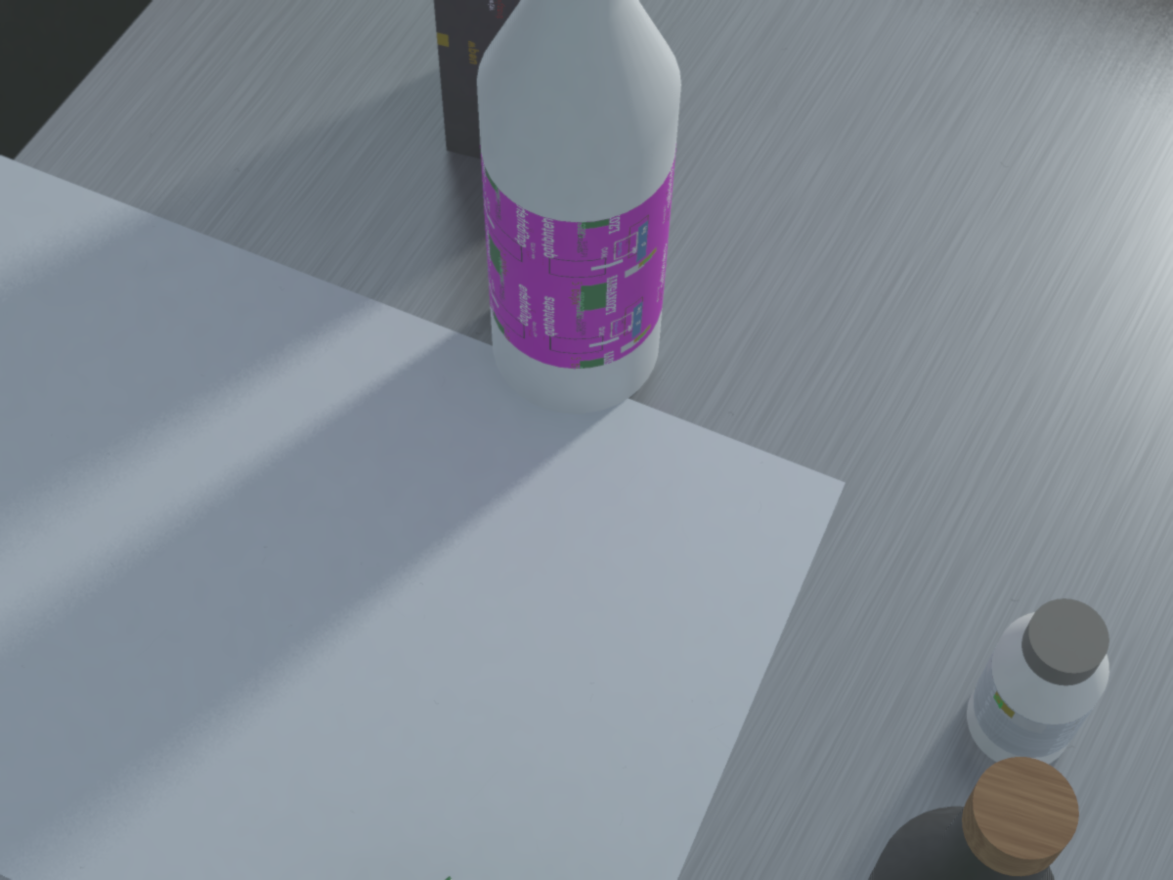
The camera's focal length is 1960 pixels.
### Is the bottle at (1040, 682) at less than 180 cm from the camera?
Yes.

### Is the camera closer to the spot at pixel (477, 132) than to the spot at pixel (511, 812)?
No.

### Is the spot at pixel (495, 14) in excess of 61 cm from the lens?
Yes.

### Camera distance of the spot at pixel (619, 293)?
In camera coordinates, the spot at pixel (619, 293) has a depth of 79.6 cm.

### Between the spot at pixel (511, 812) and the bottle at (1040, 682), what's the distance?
The estimated distance from the bottle at (1040, 682) to the spot at pixel (511, 812) is 21.5 cm.

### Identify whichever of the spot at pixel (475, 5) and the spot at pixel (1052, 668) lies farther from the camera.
Comparing the spot at pixel (1052, 668) and the spot at pixel (475, 5), the more distant object is the spot at pixel (475, 5).

